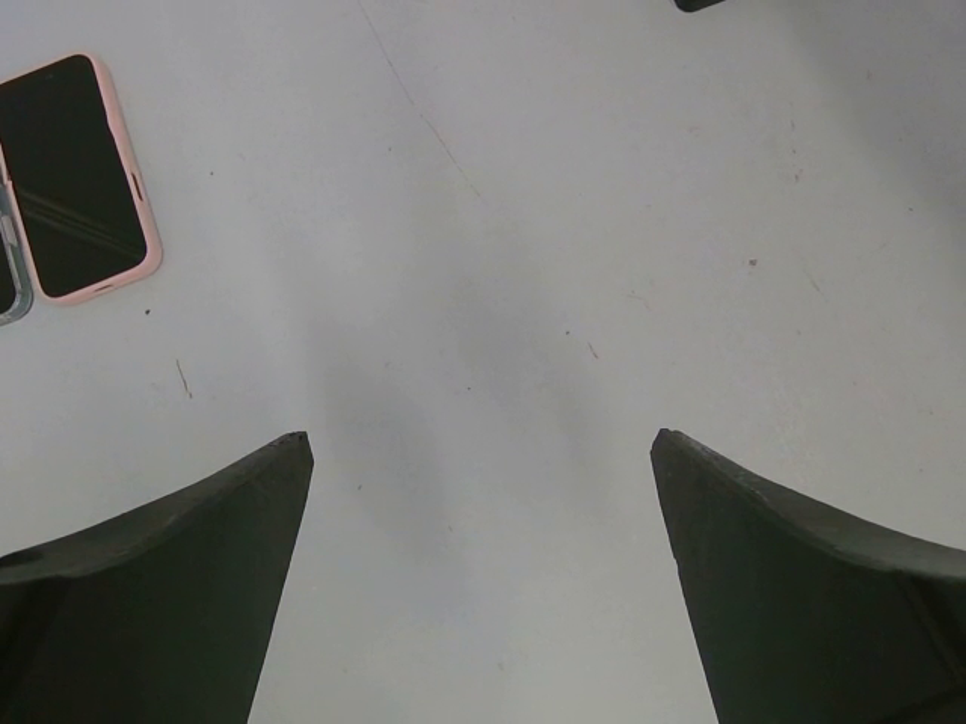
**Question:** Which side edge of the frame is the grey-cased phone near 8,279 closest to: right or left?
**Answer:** left

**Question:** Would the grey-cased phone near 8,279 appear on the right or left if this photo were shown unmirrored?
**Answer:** left

